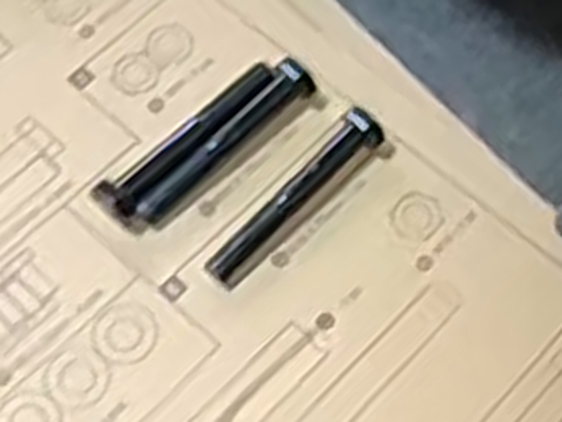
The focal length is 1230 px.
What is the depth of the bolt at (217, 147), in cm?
41.5
